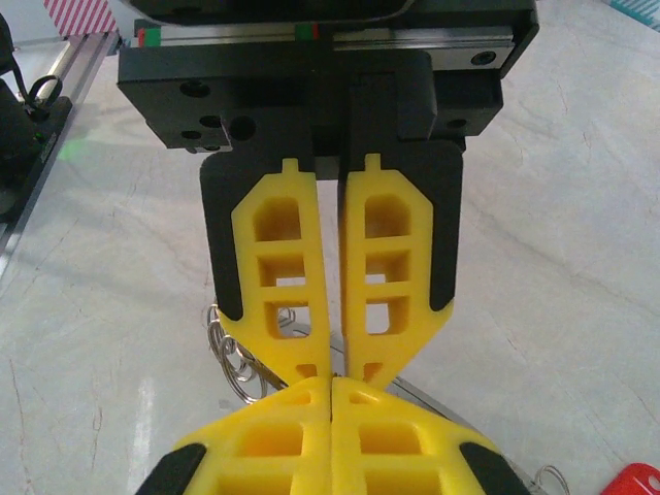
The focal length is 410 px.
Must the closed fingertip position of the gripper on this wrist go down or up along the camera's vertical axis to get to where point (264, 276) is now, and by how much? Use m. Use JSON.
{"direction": "up", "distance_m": 0.029}

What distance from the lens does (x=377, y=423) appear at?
7.0 cm

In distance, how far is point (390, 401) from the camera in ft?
0.254

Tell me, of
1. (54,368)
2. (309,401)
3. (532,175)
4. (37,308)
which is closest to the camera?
(309,401)

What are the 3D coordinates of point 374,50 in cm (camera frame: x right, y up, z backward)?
(1.1, 4.5, -9.1)

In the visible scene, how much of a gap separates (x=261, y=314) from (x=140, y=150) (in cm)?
35.9

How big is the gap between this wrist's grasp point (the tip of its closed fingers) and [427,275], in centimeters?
3.7

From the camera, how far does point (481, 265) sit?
27.7 cm

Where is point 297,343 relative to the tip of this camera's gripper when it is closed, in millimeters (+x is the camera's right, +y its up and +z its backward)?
(-8, 13, -3)

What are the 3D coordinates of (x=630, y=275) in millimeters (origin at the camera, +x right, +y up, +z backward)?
(201, -18, -264)

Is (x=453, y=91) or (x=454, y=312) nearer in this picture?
(x=453, y=91)

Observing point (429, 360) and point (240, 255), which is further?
point (429, 360)

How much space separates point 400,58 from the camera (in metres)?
0.090

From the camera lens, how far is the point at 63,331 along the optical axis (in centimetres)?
26.0

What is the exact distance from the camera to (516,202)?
1.032 ft

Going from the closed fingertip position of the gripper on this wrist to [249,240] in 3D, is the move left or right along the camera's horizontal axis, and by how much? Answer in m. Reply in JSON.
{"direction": "left", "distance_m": 0.019}

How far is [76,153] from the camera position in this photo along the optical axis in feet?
1.302

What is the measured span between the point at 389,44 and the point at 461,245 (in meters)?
0.216

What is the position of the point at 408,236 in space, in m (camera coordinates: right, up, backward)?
(0.019, 0.003, -0.093)

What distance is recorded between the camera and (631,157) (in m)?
0.343

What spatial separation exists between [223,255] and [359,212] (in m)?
0.032

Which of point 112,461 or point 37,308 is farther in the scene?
point 37,308

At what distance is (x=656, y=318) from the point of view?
0.243 meters

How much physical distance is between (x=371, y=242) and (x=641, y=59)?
0.547m

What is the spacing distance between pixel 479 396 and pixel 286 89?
19.4 cm

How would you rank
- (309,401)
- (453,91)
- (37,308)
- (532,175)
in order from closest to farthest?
(309,401)
(453,91)
(37,308)
(532,175)

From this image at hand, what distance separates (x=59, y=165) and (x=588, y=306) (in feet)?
1.489
